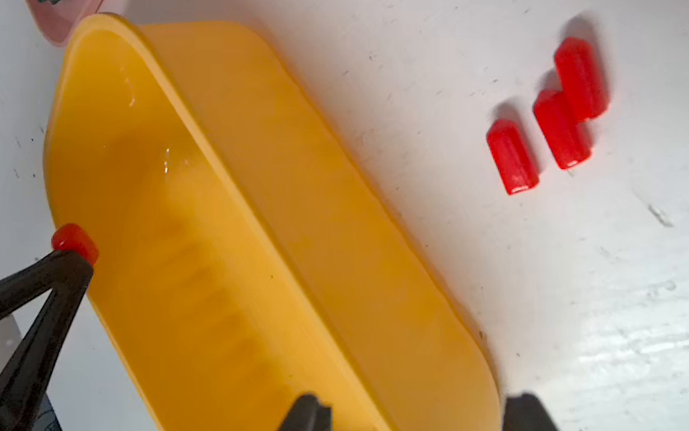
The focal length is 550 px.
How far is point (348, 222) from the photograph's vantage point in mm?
222

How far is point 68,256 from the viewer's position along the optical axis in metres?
0.253

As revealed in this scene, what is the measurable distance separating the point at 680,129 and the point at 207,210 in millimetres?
243

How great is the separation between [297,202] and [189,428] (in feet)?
0.514

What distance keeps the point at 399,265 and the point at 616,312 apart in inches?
3.20

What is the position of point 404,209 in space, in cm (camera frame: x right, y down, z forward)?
(2.6, -0.4, 23.4)

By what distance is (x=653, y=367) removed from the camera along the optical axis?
0.186m

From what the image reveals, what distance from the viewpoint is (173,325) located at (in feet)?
1.059

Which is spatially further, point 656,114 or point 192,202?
point 192,202

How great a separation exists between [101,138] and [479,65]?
20.1 centimetres

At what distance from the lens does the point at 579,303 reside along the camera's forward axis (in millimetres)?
195

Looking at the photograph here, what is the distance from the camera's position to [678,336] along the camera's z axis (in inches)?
6.91

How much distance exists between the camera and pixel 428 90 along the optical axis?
20.5cm

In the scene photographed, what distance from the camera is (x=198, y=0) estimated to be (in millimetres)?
281

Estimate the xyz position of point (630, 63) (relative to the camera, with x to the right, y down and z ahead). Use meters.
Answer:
(0.086, -0.042, 0.153)

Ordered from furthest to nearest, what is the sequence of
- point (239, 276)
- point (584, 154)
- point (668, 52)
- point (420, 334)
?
point (239, 276)
point (420, 334)
point (584, 154)
point (668, 52)

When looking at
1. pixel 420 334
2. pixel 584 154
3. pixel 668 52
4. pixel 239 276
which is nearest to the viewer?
pixel 668 52

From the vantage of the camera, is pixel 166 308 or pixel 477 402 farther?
pixel 166 308

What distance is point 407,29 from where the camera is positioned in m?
0.202

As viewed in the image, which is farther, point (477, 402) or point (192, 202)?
point (192, 202)

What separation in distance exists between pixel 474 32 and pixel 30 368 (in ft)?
0.670

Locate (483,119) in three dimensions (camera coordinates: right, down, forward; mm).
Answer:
(51, -33, 194)

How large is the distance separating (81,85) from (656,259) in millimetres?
241
